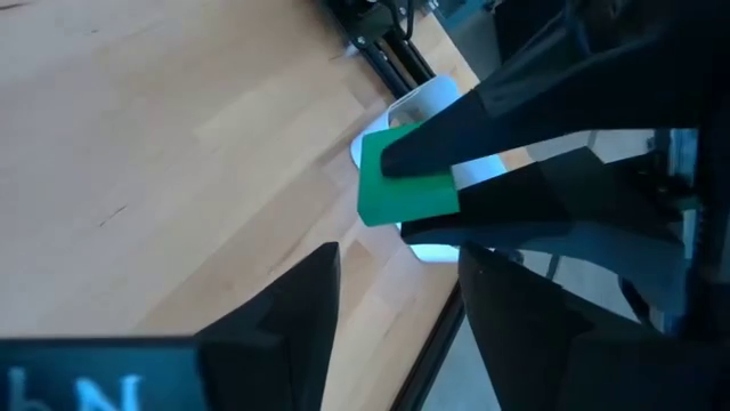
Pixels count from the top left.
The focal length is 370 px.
Prompt: does the green block fall within 0.4 inches of gripper tips
Yes or no?
Response: no

